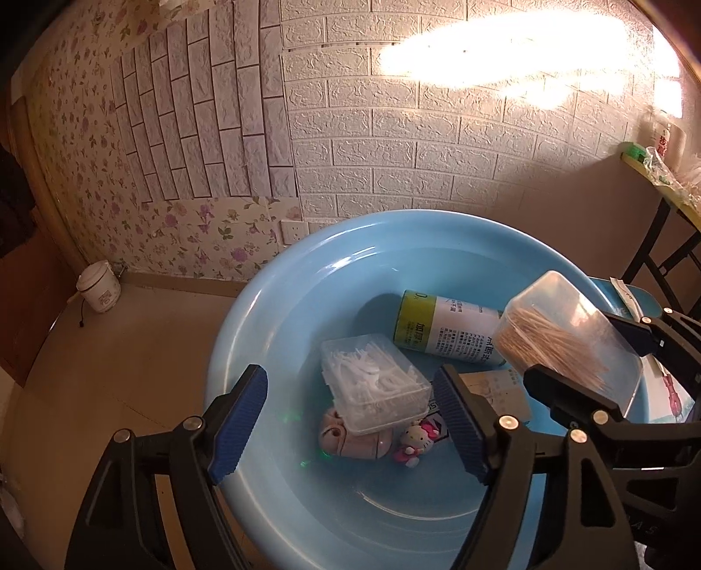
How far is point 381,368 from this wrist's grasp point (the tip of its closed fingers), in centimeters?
5.0

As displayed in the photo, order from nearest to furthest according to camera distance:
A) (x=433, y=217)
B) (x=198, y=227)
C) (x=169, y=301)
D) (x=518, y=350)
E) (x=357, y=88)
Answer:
(x=518, y=350) < (x=433, y=217) < (x=357, y=88) < (x=198, y=227) < (x=169, y=301)

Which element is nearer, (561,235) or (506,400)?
(506,400)

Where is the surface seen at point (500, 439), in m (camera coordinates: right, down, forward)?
(0.046, 0.043, 0.065)

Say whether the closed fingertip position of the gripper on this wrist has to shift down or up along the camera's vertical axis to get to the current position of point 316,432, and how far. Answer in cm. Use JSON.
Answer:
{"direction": "down", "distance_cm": 5.4}

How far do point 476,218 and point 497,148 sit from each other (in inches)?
18.66

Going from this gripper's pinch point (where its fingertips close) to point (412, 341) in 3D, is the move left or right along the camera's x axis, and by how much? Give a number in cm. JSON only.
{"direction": "right", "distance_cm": 4.7}

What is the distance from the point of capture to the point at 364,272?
0.208m

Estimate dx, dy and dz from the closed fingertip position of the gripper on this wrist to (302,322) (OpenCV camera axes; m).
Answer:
(-0.031, -0.018, 0.046)

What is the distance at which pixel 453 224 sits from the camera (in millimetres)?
204

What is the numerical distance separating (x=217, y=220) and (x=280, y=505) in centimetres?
88.9

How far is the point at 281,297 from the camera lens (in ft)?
0.528

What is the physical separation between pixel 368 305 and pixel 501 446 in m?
0.167

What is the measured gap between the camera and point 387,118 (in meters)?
0.504

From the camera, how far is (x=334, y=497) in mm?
126

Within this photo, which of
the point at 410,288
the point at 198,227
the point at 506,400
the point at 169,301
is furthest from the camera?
the point at 169,301

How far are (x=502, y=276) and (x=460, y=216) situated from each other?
0.062 metres

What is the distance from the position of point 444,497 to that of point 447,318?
0.428 feet

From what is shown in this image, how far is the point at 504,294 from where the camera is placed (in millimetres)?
201

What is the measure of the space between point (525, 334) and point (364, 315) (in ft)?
0.440

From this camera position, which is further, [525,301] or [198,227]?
[198,227]

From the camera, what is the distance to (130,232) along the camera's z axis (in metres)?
0.884

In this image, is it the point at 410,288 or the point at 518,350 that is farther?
the point at 410,288

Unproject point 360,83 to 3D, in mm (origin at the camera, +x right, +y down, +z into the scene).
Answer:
(22, -465, 450)

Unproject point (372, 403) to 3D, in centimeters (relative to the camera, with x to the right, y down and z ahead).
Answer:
(1.4, 6.5, 15.4)

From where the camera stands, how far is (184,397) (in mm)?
770

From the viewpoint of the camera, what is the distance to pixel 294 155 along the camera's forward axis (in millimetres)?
606
